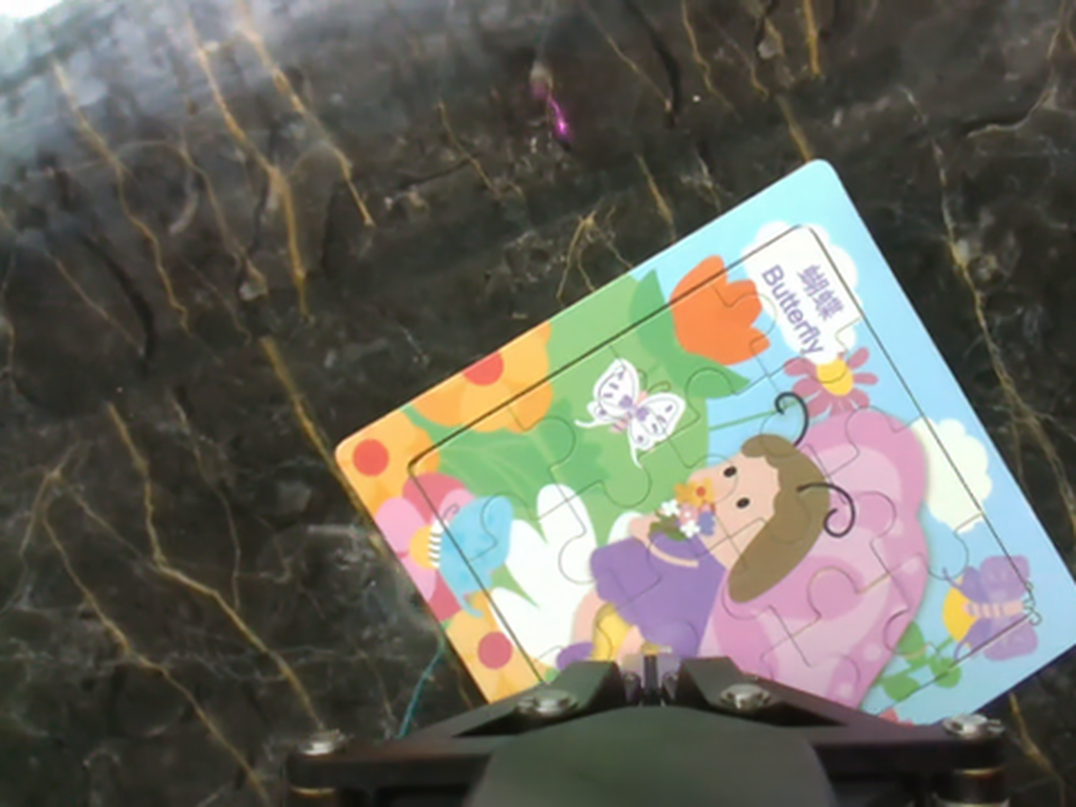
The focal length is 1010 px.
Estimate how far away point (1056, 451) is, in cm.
27.7
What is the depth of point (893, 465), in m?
0.269
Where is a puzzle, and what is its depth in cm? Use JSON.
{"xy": [713, 438], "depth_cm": 26.4}
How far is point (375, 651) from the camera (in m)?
0.260
